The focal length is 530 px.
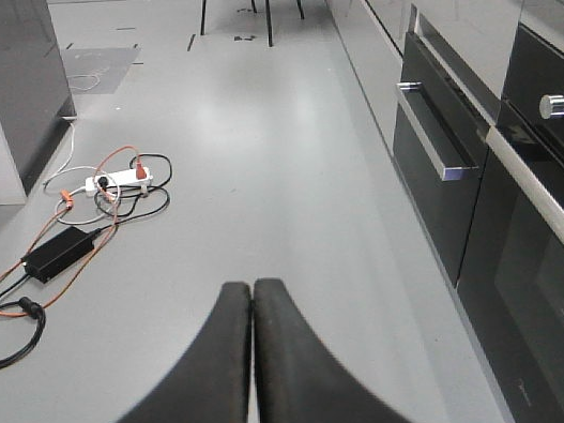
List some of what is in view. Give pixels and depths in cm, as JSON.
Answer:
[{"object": "white power strip", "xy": [119, 177], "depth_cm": 175.6}, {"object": "floor", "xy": [242, 162], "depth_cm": 188.8}, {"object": "black adapter", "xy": [60, 253], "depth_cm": 141.7}, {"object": "tall dark grey panel", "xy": [5, 56], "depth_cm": 160.1}]

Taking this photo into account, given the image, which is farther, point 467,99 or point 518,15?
point 467,99

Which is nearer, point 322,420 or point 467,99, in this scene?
point 322,420

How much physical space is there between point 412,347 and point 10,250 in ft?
3.697

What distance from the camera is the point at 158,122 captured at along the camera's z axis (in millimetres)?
2145

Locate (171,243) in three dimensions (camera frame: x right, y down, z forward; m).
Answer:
(-0.319, 0.093, 1.525)

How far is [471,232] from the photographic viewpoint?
1.145 metres

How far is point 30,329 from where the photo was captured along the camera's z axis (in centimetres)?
127.2

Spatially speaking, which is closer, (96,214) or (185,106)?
(96,214)

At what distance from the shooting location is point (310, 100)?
2.290 metres

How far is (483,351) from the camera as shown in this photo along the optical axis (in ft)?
3.823

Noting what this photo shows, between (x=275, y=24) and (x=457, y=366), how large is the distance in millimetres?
2461

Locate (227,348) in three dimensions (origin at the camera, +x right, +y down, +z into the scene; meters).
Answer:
(-0.009, 0.022, 0.087)

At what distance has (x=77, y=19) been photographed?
3.322 metres

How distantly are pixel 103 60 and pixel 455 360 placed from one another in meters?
2.310

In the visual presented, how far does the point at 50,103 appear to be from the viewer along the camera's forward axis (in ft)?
6.446

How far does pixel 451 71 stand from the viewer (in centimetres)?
115.1

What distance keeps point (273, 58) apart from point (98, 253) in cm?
158.1
